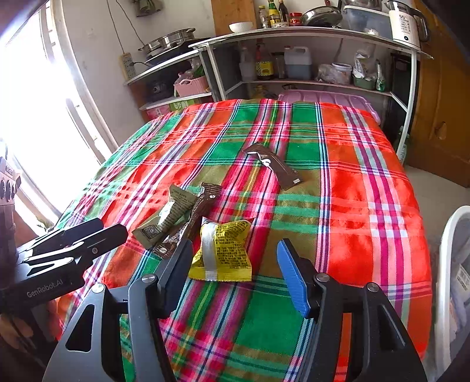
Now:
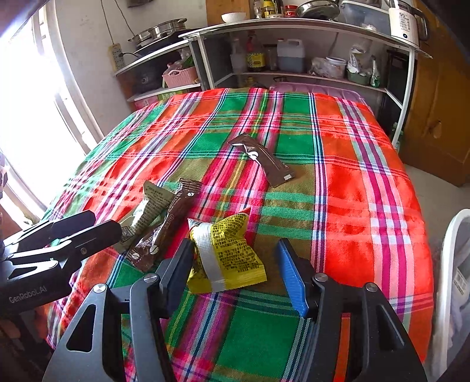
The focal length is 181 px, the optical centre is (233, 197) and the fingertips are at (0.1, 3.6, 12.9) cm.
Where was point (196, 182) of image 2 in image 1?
[217, 186]
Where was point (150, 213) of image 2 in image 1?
[176, 213]
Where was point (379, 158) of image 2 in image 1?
[380, 162]
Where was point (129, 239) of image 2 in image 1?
[156, 236]
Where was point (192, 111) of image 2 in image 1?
[208, 122]
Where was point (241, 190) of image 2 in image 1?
[257, 193]
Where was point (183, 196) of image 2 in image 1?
[206, 198]
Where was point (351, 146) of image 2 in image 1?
[353, 151]
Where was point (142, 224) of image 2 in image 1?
[169, 222]
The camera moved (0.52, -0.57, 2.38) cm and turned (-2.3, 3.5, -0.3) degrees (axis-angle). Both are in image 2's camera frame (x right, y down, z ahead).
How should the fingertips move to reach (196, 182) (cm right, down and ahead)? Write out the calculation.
Match in image 1: (217, 186)
Lens distortion: small
With the camera's turn undone = (217, 186) rotated by (2.3, -3.5, 0.3) degrees = (206, 178)
Disparity in x = 206 − 196 = 10 px
Pixels from centre = 206 − 233 = -27 px
Depth = (focal length × move right − pixels from centre × move ahead) / disparity = (181 × 0.52 − (-27) × 2.38) / 10 = (94.12 − (-64.26)) / 10 = 158.38 / 10 = 15.8 cm
Right of the camera = (x − centre x) × depth / focal length = (196 − 233) × 15.8 / 181 = -3.2 cm
Down from the camera = (y − centre y) × depth / focal length = (182 − 197) × 15.8 / 181 = -1.3 cm
Offset = (right, down, depth) − fingertips = (-3.2, -1.3, 15.8) − (0.1, 3.6, 12.9) = (-3.3, -4.9, 2.9) cm
If I closed now, would that point be between the fingertips? no
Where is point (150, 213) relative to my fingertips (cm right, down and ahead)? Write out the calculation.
Match in image 1: (176, 213)
Lens distortion: too large to triangulate
Depth by eye ≈ 14.9 cm
Right of the camera ≈ -7.4 cm
Down from the camera ≈ 1.4 cm
Offset = (right, down, depth) − fingertips = (-7.4, 1.4, 14.9) − (0.1, 3.6, 12.9) = (-7.5, -2.2, 2.0) cm
If I closed now, would that point be between the fingertips? no
